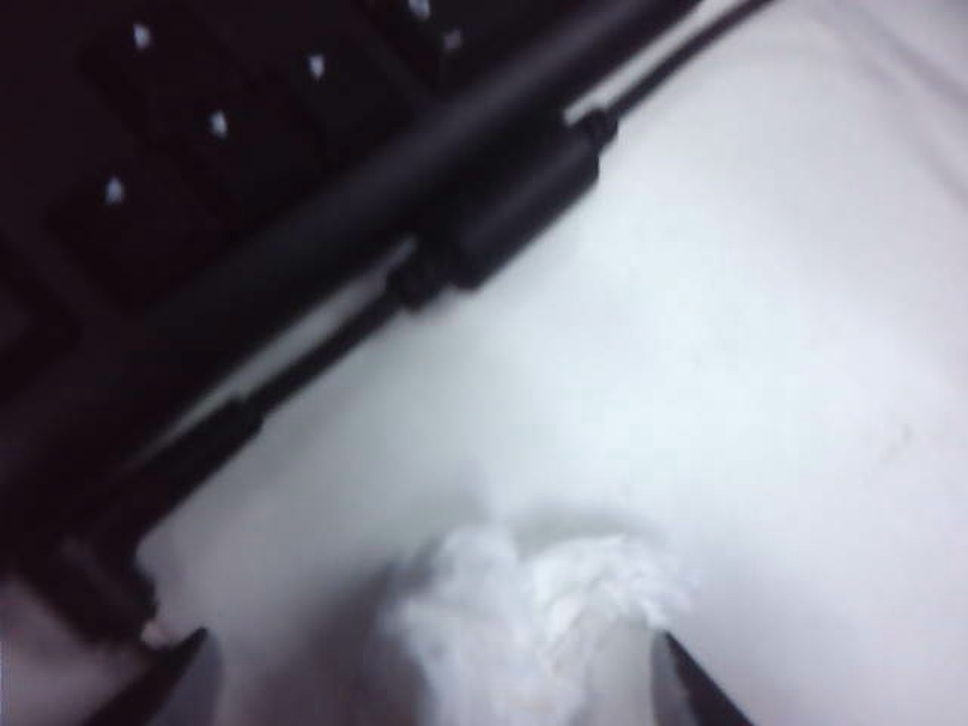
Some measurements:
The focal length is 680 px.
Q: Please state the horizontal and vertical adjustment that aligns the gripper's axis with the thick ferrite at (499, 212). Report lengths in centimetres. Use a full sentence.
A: Aligning the claw with the thick ferrite at (499, 212) in the end effector's frame takes 0.9 centimetres to the right and 4.7 centimetres up.
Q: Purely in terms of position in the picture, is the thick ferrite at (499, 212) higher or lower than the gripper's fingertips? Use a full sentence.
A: The thick ferrite at (499, 212) is higher in the picture.
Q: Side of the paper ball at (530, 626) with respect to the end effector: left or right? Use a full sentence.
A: Horizontally, the paper ball at (530, 626) is offset from the gripper to the right.
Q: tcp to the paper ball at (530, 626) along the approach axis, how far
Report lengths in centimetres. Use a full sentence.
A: In the gripper's forward direction, the gap from the tips to the paper ball at (530, 626) measures 0.7 centimetres.
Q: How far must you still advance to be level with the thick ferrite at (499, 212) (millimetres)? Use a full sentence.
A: The approach depth from the fingertips to the thick ferrite at (499, 212) is about 46 millimetres.
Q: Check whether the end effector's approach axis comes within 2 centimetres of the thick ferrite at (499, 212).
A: No.
